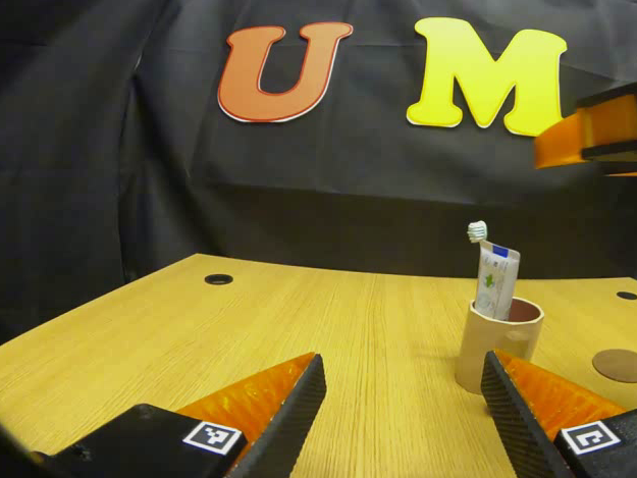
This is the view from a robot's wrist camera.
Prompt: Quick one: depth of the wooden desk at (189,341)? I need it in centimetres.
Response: 33 centimetres

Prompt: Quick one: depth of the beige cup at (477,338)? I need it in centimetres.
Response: 24 centimetres

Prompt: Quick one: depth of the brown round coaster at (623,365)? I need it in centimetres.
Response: 22 centimetres

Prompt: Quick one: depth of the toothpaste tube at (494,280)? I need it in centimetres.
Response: 24 centimetres

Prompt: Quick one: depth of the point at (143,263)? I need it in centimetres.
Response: 68 centimetres

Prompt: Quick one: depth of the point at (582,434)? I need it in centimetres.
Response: 5 centimetres

